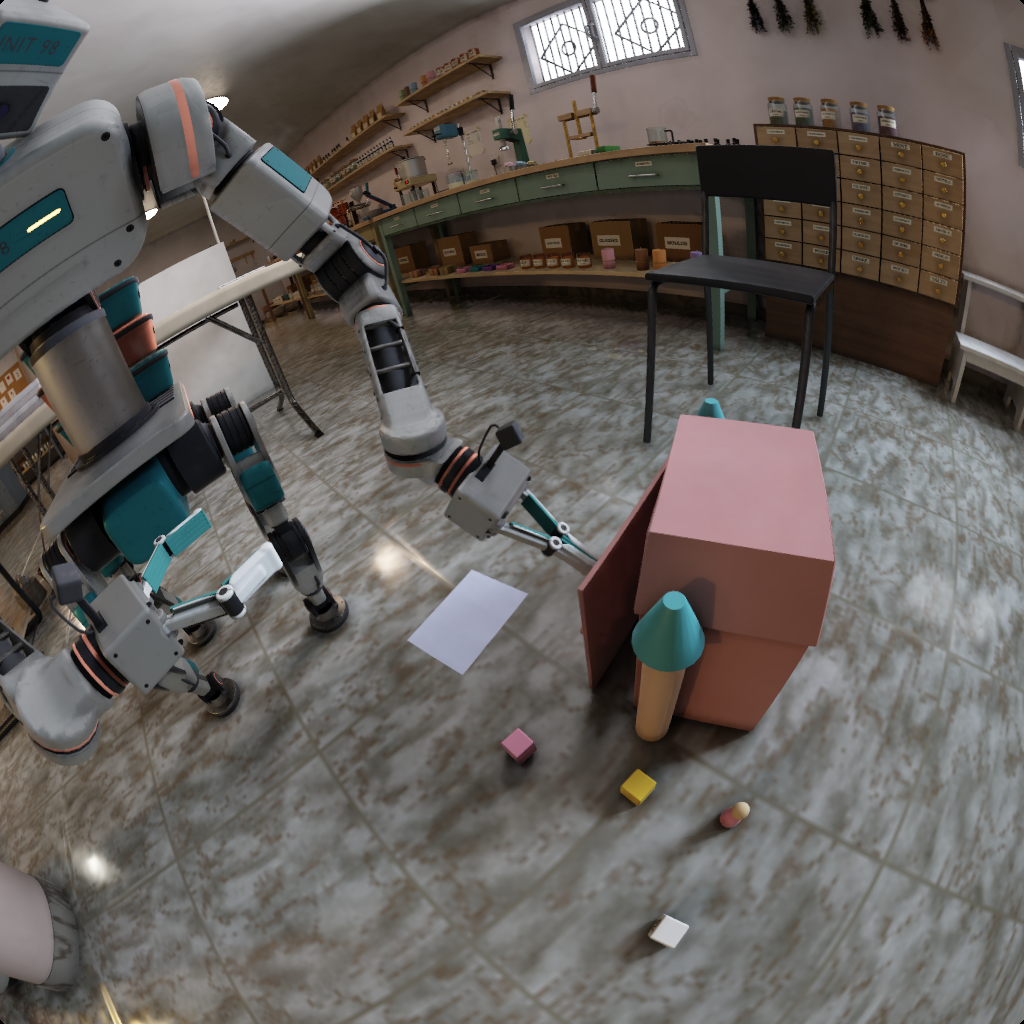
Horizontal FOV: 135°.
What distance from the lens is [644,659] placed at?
16.18 inches

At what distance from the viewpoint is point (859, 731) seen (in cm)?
47.0

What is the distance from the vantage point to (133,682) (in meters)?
0.24

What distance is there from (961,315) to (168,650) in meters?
2.40

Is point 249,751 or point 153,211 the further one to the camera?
point 153,211

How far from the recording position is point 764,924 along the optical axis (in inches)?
12.25

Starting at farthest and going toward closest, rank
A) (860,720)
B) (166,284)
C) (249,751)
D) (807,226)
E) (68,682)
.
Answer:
(166,284), (807,226), (249,751), (860,720), (68,682)

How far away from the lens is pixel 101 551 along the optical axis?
47.3cm

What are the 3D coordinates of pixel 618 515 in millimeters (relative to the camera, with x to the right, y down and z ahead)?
(242, 8, 968)

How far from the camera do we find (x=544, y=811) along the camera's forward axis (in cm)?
52.3

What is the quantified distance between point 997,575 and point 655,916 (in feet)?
3.34

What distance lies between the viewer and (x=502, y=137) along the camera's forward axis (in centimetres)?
174.4

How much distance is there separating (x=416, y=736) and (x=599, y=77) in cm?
289.2

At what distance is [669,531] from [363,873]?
656mm

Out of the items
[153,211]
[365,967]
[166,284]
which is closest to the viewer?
[365,967]

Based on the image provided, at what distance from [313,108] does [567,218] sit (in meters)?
3.01

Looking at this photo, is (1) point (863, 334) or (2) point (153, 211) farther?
(2) point (153, 211)

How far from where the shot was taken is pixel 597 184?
57.80 inches

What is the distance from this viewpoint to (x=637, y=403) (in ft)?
4.42

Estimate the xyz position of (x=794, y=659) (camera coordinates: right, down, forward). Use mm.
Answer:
(318, 166, 398)

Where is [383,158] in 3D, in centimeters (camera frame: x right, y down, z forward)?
(-111.8, -307.6, 278.9)

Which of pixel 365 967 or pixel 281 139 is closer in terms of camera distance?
pixel 365 967

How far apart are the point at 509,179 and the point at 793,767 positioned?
2.43 m
